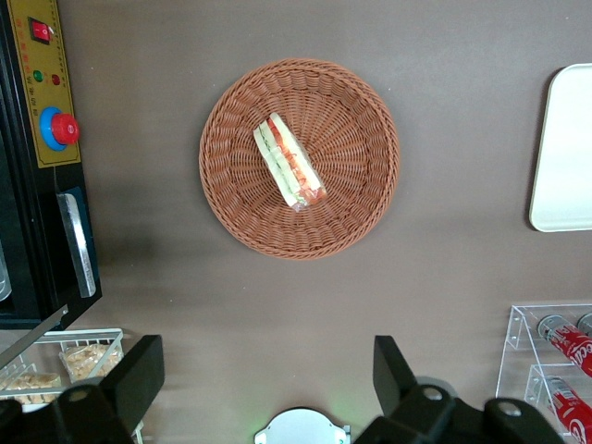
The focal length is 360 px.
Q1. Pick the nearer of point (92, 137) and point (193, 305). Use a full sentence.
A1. Out of point (92, 137) and point (193, 305), closest to the camera is point (92, 137).

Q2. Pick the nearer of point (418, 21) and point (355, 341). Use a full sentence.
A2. Out of point (418, 21) and point (355, 341), closest to the camera is point (418, 21).

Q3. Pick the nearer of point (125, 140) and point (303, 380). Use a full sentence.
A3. Out of point (125, 140) and point (303, 380), closest to the camera is point (125, 140).

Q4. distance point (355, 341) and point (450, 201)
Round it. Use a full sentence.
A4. Point (450, 201) lies at a distance from point (355, 341) of about 12 inches.

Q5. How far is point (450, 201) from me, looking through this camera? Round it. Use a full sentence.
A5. In this image, the depth of point (450, 201) is roughly 24 inches.

